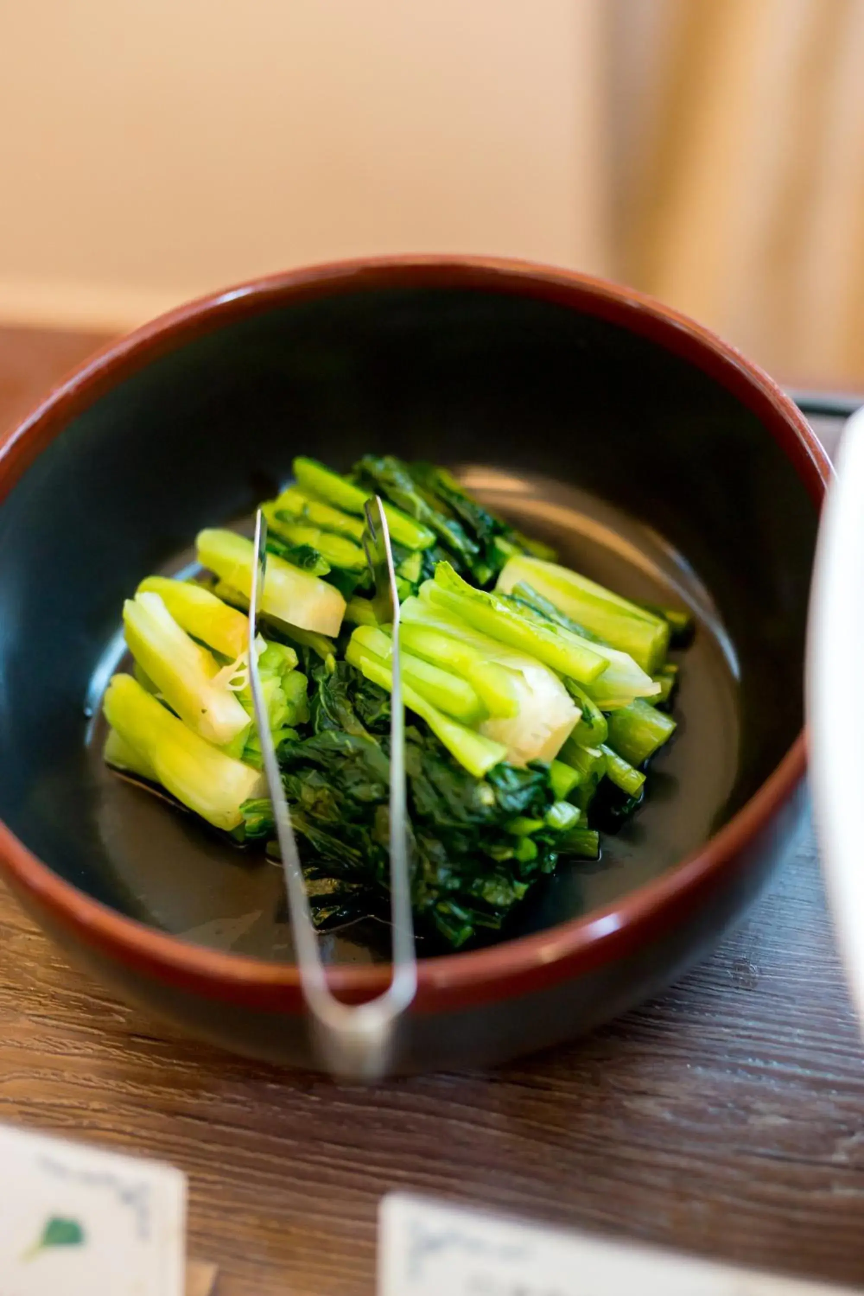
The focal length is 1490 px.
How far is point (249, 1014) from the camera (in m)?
0.307
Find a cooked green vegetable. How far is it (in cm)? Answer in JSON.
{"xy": [468, 694], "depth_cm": 36.8}
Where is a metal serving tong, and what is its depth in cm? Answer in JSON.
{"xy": [337, 1019], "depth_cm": 28.1}
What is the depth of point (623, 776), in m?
0.377
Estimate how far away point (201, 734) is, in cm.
39.3
